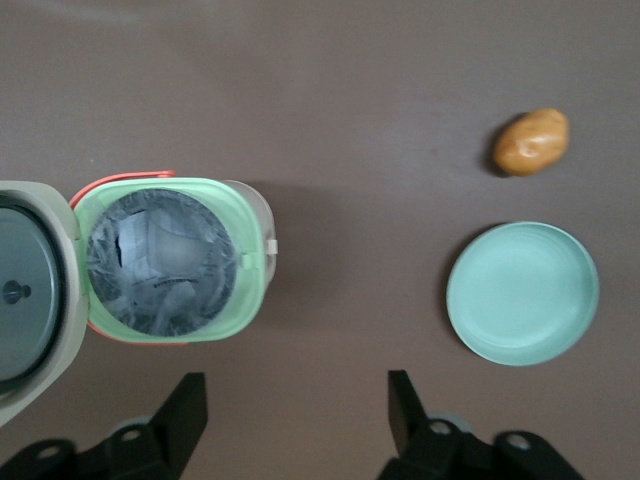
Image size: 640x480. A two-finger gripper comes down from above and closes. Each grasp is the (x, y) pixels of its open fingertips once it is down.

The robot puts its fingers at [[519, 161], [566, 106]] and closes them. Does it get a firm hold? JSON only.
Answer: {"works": false, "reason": "finger_hits_object"}

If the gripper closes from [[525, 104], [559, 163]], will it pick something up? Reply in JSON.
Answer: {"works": true}

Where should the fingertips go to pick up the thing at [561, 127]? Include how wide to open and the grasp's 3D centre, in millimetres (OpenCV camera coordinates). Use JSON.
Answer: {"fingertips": [[510, 114], [544, 173]], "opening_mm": 86, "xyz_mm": [254, -121, 478]}

